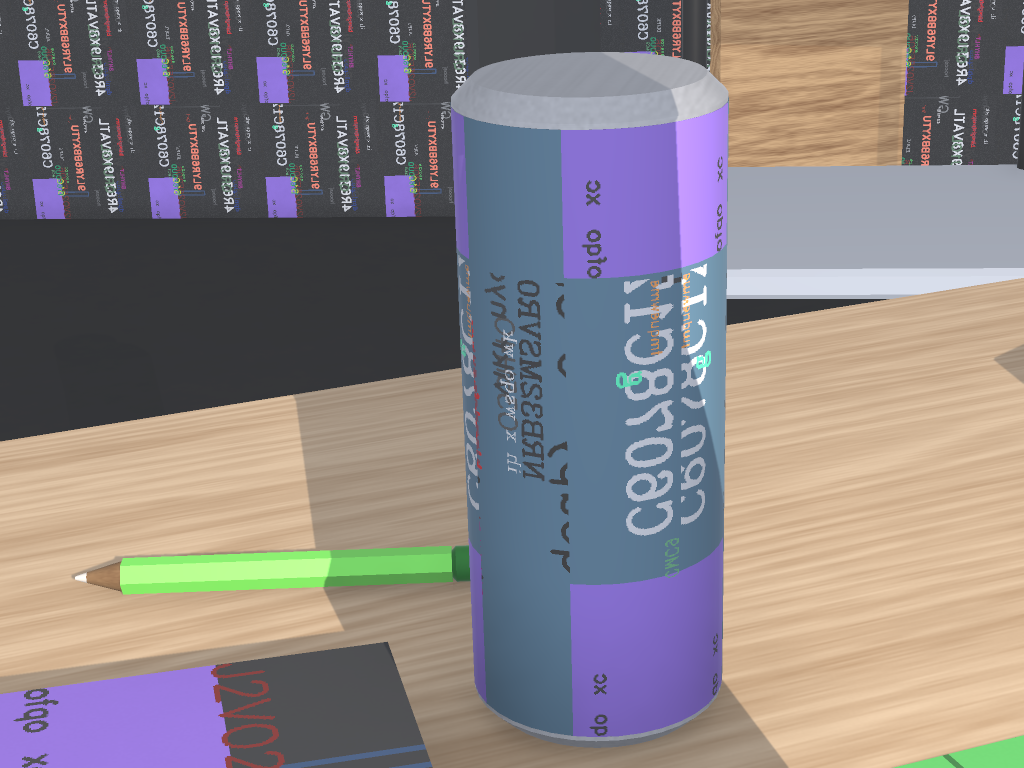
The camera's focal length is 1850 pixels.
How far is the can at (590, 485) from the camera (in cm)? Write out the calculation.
Physical size ≈ 13.9 cm
Endpoints: (590, 52), (590, 747)
Size in pixels = 747 − 52 = 695 px
Distance from the camera = focal length × physical size ÷ size in pixels = 1850 × 13.9 ÷ 695 = 37.0 cm
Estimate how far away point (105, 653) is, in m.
0.42
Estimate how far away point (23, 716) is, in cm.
36.1
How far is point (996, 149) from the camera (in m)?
3.60
